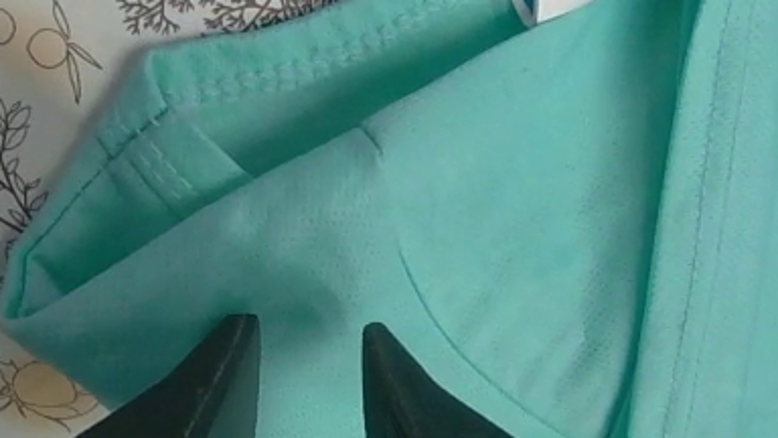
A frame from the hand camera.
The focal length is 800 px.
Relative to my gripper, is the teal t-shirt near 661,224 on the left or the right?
Right.
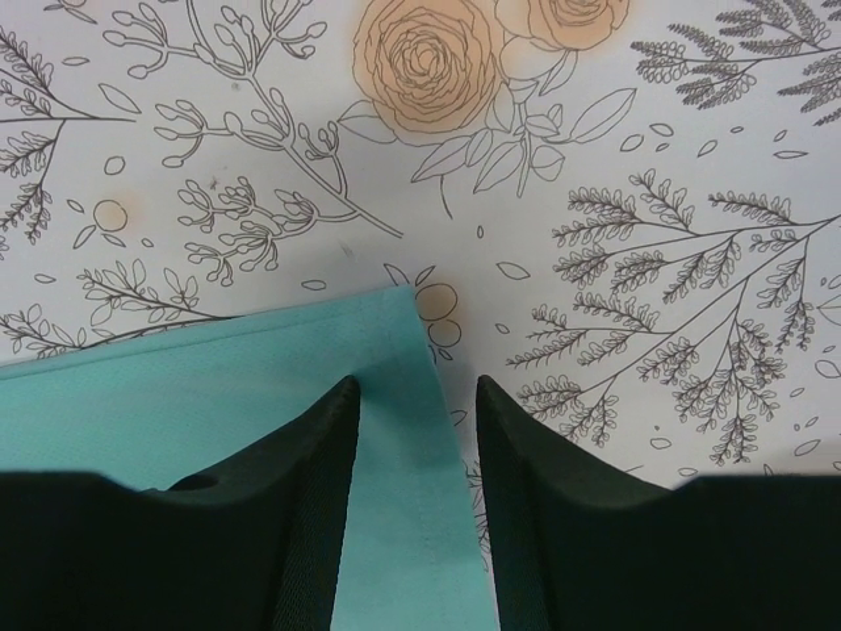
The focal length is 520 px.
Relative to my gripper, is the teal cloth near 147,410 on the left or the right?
Left.
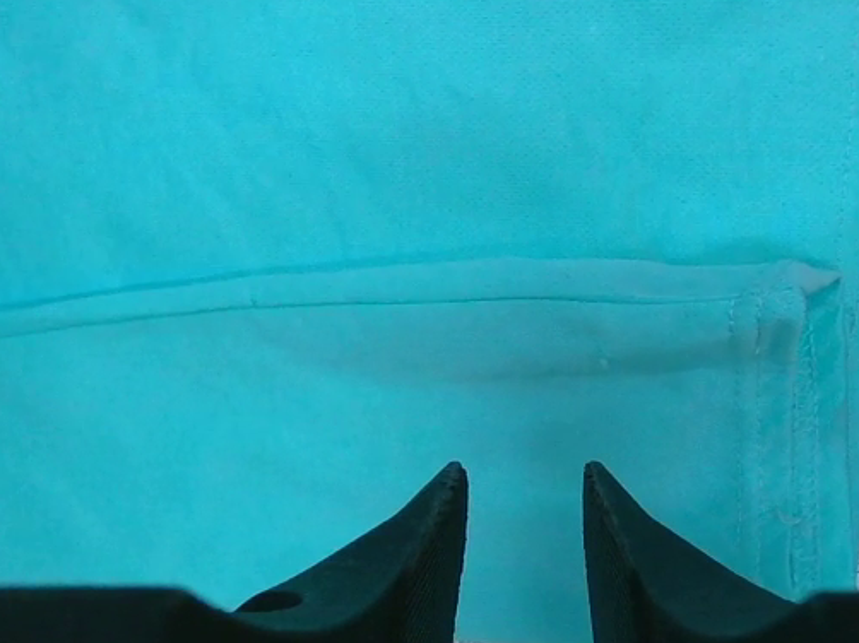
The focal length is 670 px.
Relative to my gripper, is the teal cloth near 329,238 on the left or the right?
Left.
